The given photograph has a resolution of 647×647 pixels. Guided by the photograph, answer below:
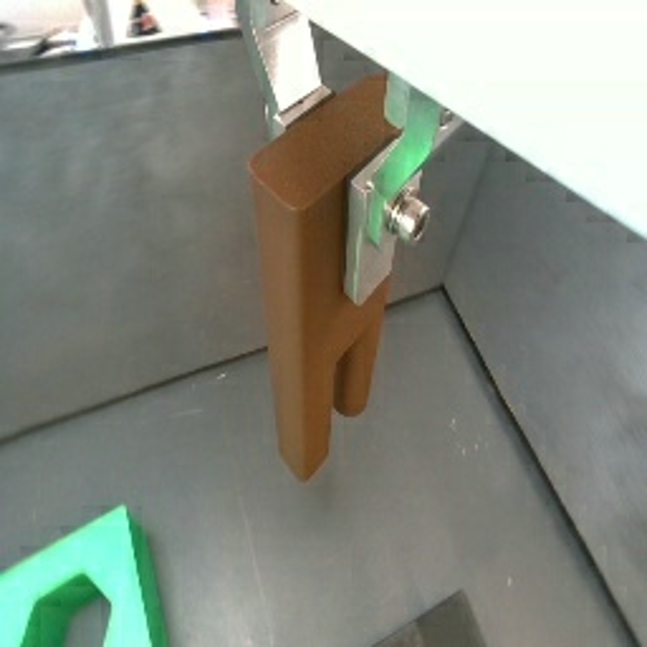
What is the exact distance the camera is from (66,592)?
0.253 m

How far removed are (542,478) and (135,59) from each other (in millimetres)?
435

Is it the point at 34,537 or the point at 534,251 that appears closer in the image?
the point at 34,537

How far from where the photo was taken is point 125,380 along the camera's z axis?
34.7 centimetres

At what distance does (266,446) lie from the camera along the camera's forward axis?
1.128ft

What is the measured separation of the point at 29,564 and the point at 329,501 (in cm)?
20.8

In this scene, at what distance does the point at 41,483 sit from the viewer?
0.317m

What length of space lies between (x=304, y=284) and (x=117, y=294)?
0.260 metres

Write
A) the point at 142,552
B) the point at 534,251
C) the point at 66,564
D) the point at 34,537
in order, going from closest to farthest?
the point at 66,564, the point at 142,552, the point at 34,537, the point at 534,251

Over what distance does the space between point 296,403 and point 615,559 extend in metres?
0.285

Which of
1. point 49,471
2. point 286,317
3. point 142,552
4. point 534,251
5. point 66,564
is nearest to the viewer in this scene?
point 286,317

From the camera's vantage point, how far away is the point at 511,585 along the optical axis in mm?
304

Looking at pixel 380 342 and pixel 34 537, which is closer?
pixel 34 537

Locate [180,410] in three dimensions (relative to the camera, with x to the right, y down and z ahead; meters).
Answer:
(-0.121, 0.059, 0.353)

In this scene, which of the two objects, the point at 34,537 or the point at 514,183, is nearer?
the point at 34,537

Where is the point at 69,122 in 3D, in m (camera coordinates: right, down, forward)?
(-0.194, -0.119, 0.307)

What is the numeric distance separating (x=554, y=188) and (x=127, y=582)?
1.413 ft

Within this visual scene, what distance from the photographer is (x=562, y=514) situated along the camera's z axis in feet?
1.088

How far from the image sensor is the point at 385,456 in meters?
0.346

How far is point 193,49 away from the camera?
325mm

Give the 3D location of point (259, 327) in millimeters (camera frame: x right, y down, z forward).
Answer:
(-54, 3, 375)

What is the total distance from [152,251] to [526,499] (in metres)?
0.359

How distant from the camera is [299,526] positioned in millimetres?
315
